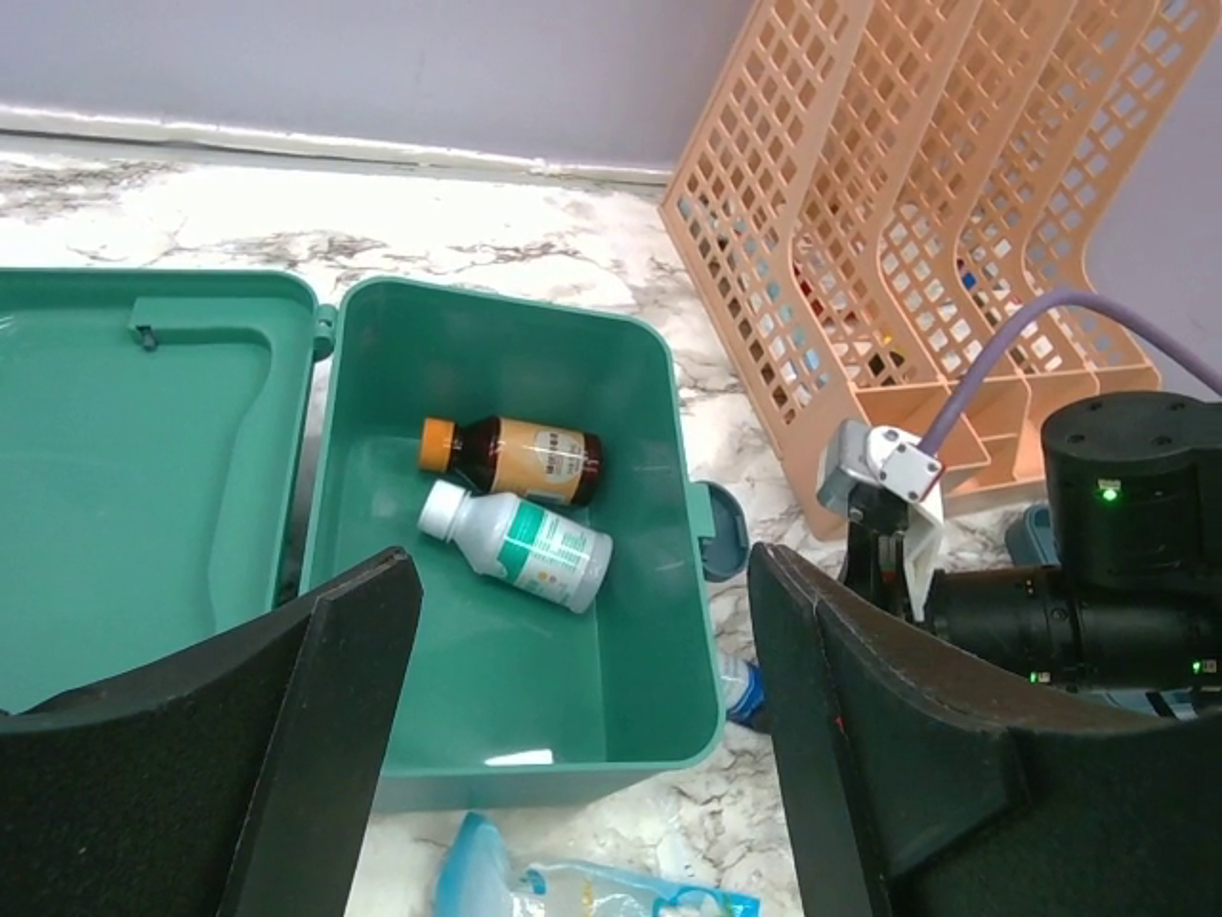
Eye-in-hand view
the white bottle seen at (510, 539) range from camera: 0.380 m.
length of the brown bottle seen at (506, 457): 0.099 m.
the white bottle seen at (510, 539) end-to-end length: 0.099 m.
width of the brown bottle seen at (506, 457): 0.039 m.
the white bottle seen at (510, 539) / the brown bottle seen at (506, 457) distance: 0.050 m.
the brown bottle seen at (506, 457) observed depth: 0.406 m.
